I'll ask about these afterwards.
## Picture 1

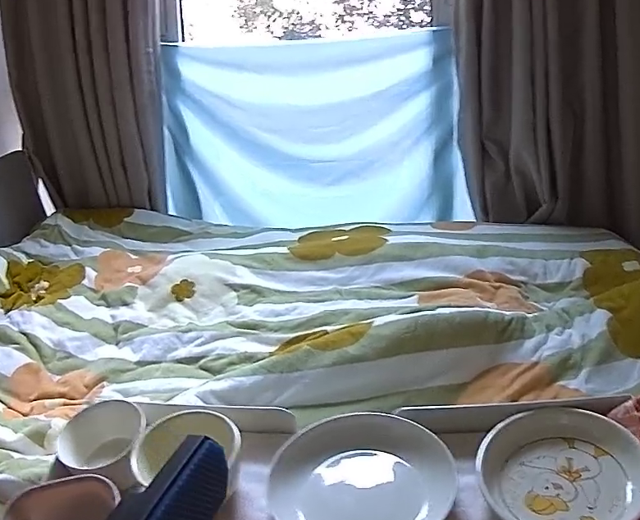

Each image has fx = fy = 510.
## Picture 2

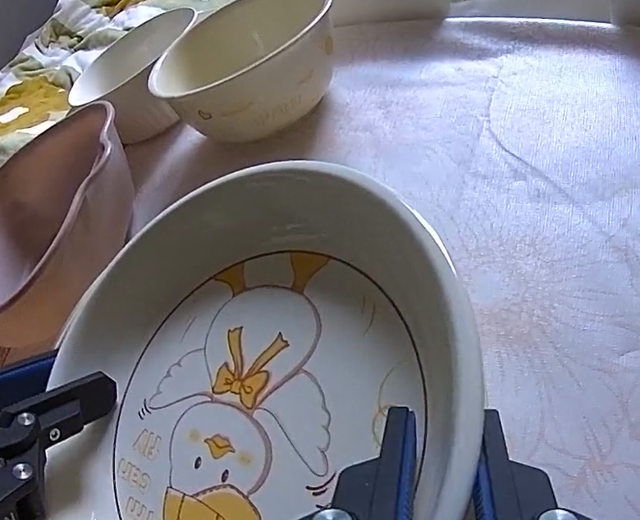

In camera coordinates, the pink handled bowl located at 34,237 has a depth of 0.33m.
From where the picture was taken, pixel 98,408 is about 0.18m away.
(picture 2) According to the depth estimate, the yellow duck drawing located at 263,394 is 0.16m from the camera.
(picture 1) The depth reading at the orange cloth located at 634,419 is 0.41m.
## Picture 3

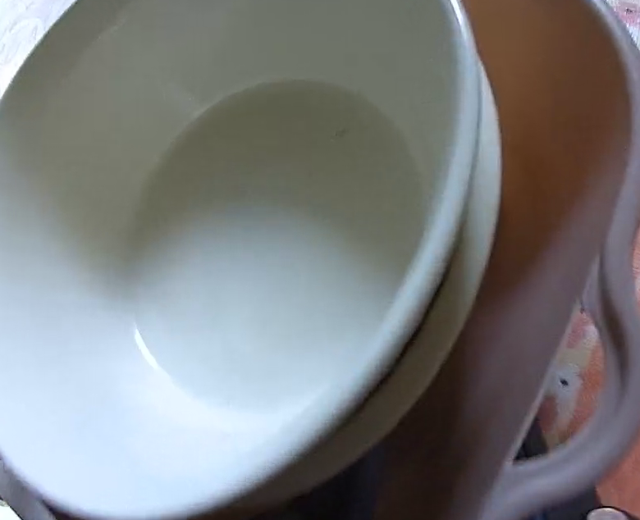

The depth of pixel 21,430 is 0.08m.
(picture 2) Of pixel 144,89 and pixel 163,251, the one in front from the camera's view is pixel 163,251.
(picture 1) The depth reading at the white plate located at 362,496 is 0.44m.
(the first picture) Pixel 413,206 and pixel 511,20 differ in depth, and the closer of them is pixel 511,20.
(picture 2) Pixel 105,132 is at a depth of 0.25m.
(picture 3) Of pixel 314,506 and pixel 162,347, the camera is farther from pixel 162,347.
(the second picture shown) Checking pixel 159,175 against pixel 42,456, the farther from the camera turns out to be pixel 159,175.
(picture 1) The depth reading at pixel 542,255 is 1.15m.
